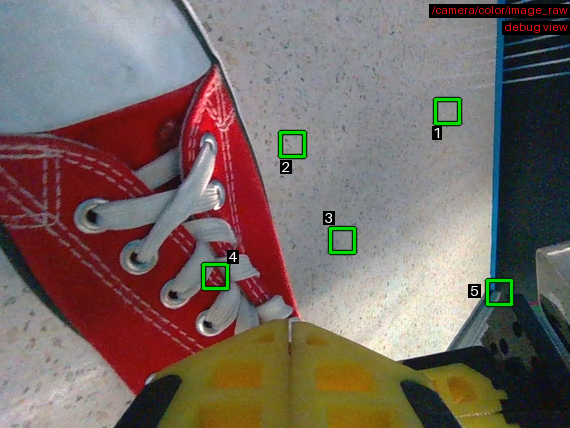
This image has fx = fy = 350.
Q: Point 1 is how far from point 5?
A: 42.8 centimeters
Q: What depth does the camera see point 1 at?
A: 36.9 centimeters
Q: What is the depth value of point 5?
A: 63.3 centimeters
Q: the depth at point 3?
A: 24.3 centimeters
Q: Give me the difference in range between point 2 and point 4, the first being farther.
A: 9.0 centimeters
